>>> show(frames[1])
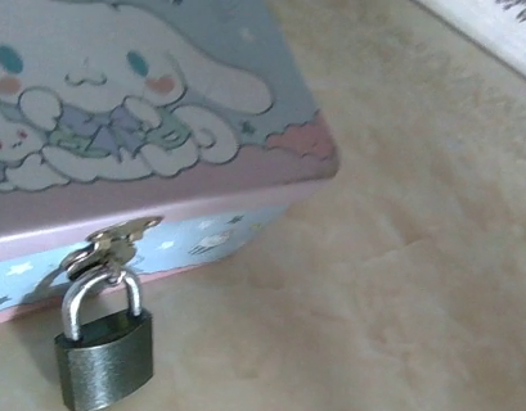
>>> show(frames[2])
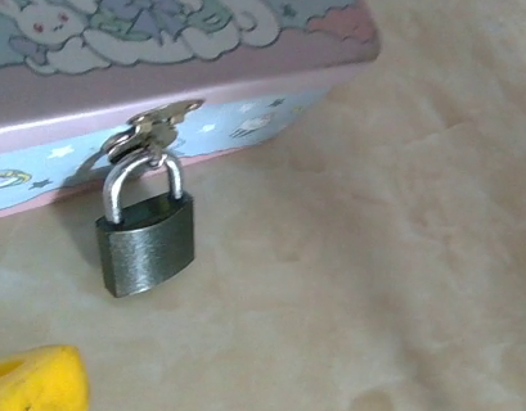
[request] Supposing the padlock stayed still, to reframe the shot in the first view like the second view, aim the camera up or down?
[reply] Down
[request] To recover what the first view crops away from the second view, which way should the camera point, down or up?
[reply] Down
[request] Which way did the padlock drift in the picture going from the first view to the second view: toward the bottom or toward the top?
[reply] Toward the top
